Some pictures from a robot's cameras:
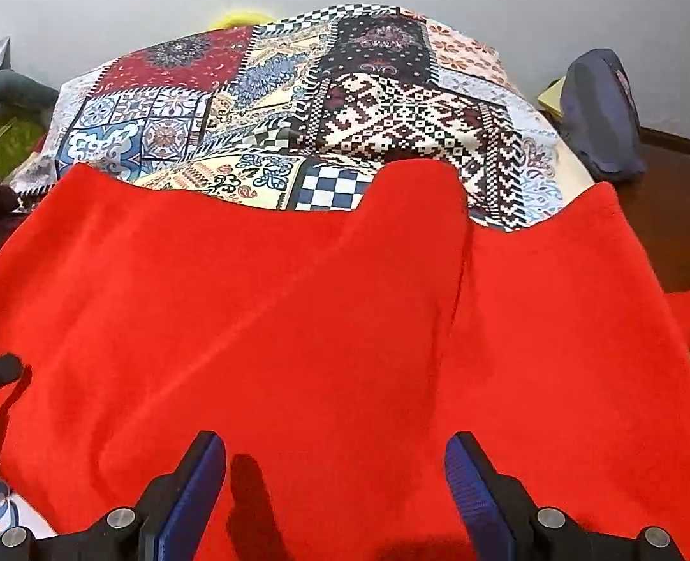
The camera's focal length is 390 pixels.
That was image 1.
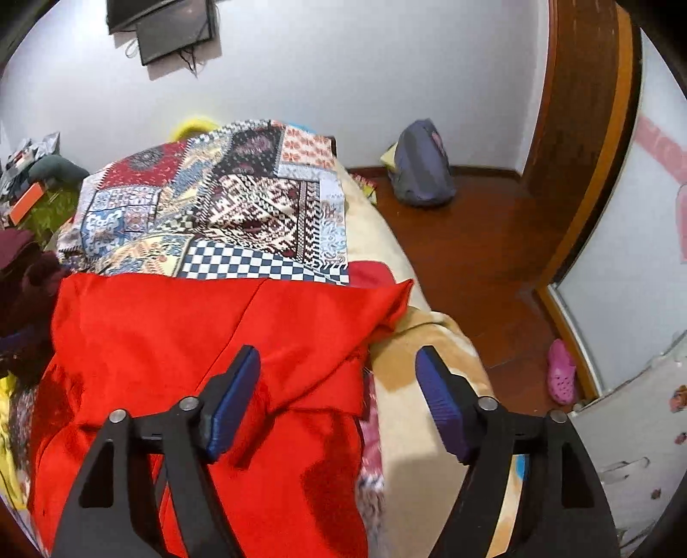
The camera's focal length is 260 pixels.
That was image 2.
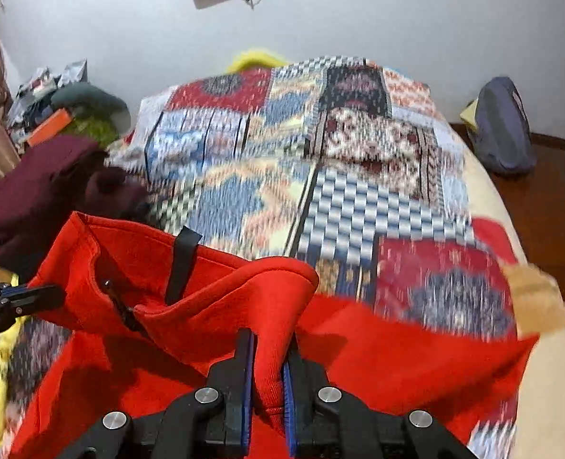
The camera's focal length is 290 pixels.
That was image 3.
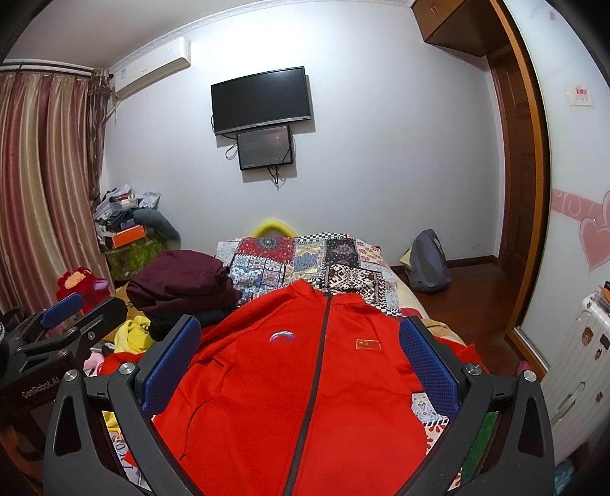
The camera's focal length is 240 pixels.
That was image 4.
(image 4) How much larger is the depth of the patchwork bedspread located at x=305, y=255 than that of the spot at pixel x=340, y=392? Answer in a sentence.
Taking the spot at pixel x=340, y=392 as the reference, the patchwork bedspread located at x=305, y=255 is farther away by 65.2 cm.
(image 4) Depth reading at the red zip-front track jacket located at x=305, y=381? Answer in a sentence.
From where the picture was taken, the red zip-front track jacket located at x=305, y=381 is about 37.9 cm away.
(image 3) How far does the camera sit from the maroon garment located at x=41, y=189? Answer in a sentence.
The estimated depth of the maroon garment located at x=41, y=189 from the camera is 27.2 cm.
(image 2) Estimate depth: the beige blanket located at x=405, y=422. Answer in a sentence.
The range from the camera to the beige blanket located at x=405, y=422 is 21.0 cm.
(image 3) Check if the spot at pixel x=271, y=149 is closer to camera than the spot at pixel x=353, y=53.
yes
